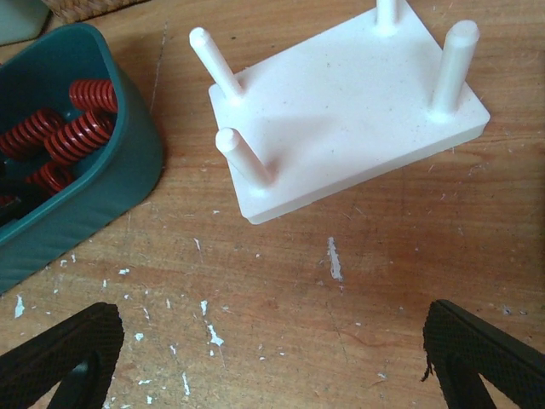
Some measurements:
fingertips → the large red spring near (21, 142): 12 in
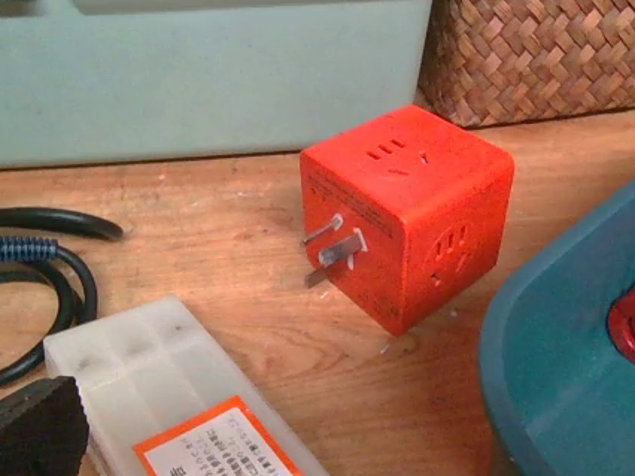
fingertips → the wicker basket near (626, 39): 12 in
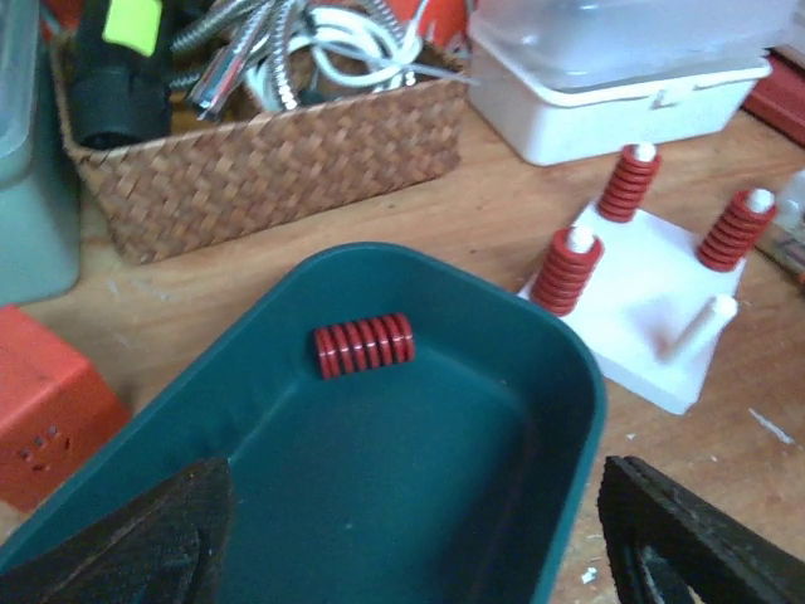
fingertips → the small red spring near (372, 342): 7 in
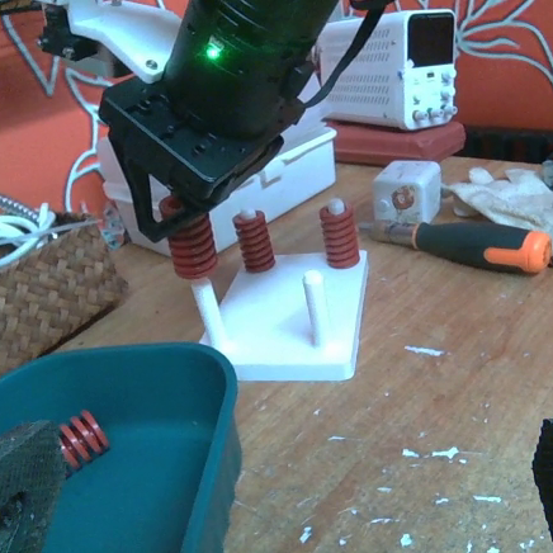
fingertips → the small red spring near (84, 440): 10 in
